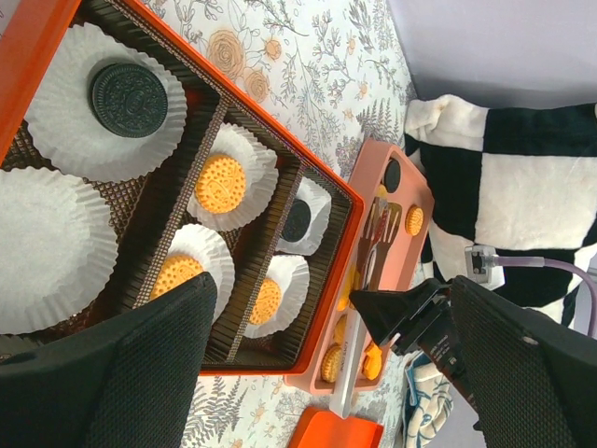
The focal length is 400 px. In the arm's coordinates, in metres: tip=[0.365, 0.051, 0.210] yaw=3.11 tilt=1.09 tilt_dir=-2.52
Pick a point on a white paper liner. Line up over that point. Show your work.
White paper liner: pixel (21, 246)
Where the gripper would land: (93, 210)
Offset right in the picture ~ -0.034 m
Offset up in the picture ~ -0.016 m
Picture right, in the arm's axes = (cos(yaw), sin(yaw)) = (cos(3.11), sin(3.11)) = (-1.000, 0.032)
Picture up, in the arm's axes = (-sin(yaw), cos(yaw)) = (-0.032, -1.000)
Move = offset right * picture right + offset up * picture up = -0.034 * (-1.000, 0.032) + (-0.016) * (-0.032, -1.000) = (0.035, 0.015) m
Goal = tip + move = (0.365, 0.051) + (0.035, 0.015) = (0.400, 0.066) m
Length of the move = sqrt(0.035**2 + 0.015**2) = 0.038 m
Lined up to begin with (within 0.02 m)? 0.038 >= 0.02, so no
